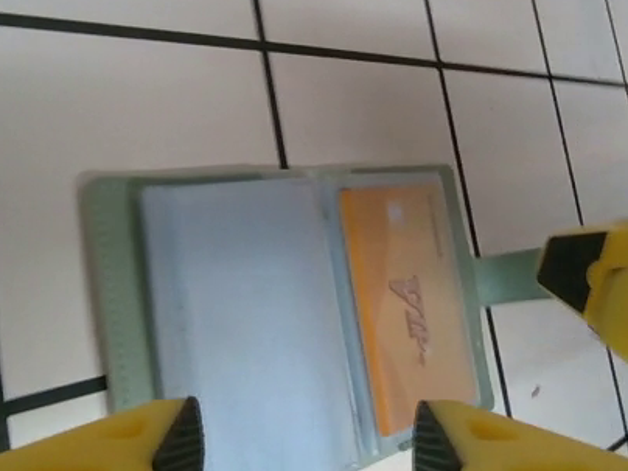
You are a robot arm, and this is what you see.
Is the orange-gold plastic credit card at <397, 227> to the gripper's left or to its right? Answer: Right
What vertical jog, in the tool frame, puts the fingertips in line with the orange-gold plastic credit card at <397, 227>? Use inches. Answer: Down by 1.6 inches
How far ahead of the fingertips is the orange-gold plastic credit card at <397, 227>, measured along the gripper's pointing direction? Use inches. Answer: 5.5 inches
